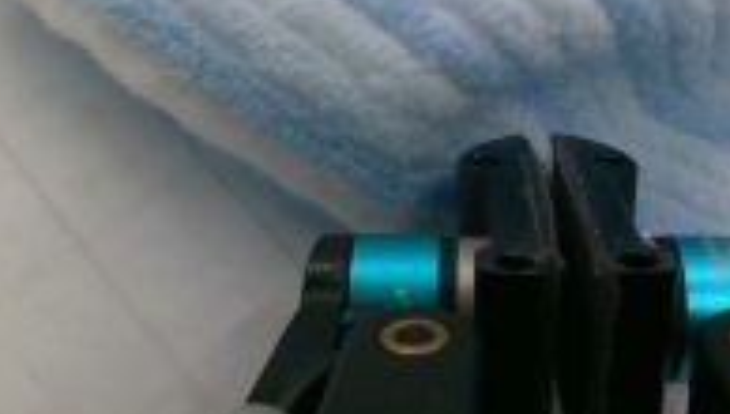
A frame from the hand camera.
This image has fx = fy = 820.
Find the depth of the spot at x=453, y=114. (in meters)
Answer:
That's 0.098 m.
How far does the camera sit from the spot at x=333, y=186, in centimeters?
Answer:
It's 9.9 cm away.
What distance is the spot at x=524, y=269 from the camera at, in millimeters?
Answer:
Somewhere near 76 mm.
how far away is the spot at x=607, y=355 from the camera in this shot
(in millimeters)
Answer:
Estimated at 74 mm.
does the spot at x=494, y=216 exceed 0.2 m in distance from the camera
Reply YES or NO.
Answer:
NO
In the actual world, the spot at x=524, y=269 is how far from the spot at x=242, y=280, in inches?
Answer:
The distance is about 1.9 in.
